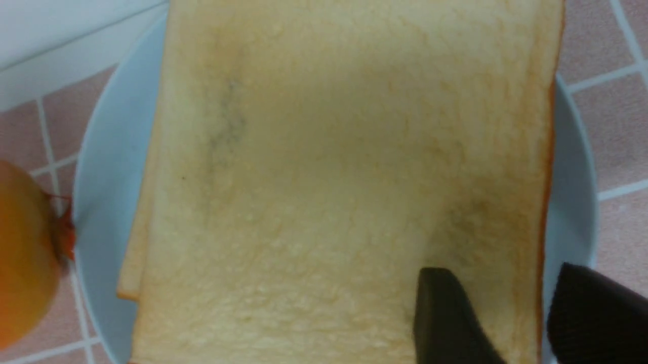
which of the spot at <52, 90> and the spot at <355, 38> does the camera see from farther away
The spot at <52, 90>
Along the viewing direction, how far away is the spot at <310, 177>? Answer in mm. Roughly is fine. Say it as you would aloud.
One hundred thirty-four millimetres
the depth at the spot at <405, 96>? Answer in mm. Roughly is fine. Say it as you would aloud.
One hundred thirty-five millimetres
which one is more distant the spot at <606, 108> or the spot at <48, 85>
The spot at <48, 85>
